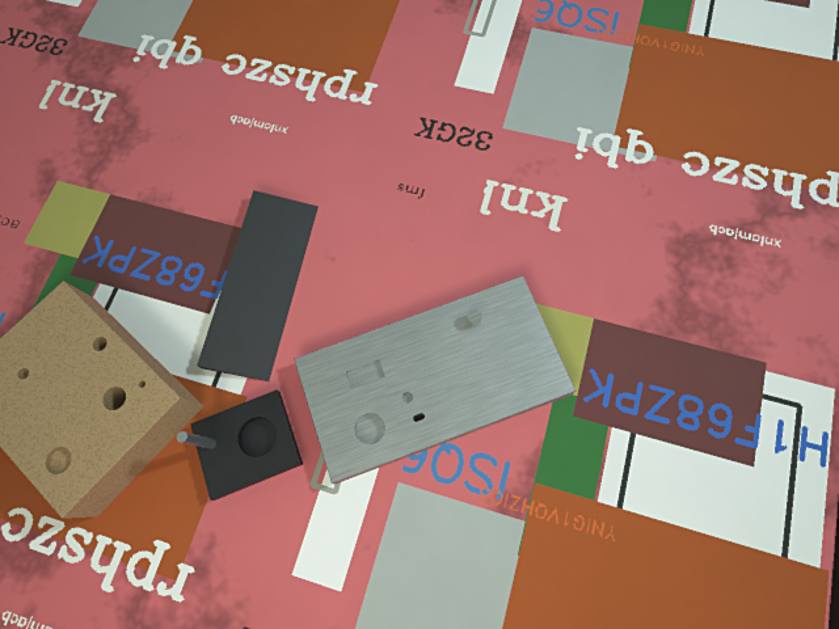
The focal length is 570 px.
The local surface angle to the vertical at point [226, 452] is 90 deg.
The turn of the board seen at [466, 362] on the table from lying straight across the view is 20 deg.
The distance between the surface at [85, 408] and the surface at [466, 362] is 25.3 cm.
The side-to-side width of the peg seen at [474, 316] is 1.0 cm.
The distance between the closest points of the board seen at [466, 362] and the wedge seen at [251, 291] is 1.8 cm.
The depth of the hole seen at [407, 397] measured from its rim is 0.4 cm.
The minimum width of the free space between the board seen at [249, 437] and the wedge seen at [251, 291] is 1.0 cm.
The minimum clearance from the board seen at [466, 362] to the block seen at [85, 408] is 7.3 cm.
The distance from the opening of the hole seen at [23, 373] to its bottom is 0.5 cm.
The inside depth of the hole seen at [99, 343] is 1.0 cm.
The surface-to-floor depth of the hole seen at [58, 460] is 0.5 cm.
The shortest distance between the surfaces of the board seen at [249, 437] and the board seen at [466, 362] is 1.7 cm.
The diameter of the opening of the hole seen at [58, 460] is 1.7 cm.
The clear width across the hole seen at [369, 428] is 2.1 cm.
